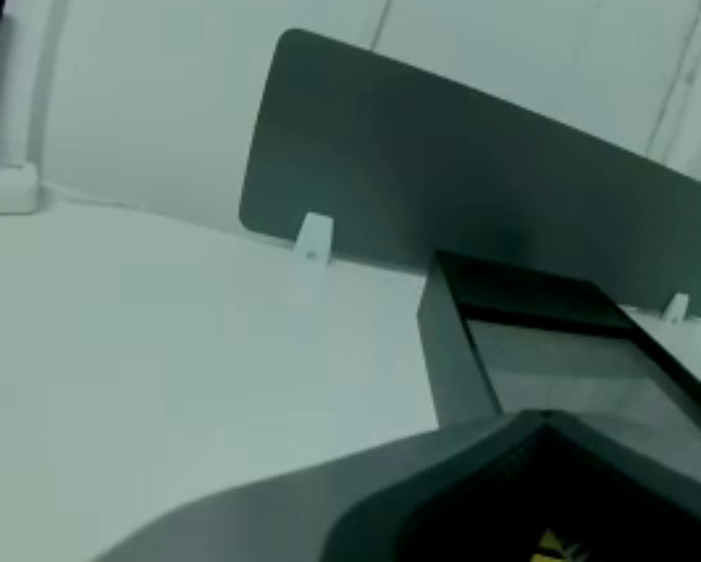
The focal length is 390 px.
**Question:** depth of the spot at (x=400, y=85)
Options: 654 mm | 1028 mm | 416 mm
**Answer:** 416 mm

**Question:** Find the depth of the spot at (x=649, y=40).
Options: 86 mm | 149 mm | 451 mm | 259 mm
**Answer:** 451 mm

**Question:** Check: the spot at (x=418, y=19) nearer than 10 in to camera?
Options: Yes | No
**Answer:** No

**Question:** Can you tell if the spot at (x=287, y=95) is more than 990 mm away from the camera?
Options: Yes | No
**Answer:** No

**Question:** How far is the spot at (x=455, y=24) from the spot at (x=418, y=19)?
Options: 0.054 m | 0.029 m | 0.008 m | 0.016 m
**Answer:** 0.054 m

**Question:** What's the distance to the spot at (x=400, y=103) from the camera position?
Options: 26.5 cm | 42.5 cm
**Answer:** 42.5 cm

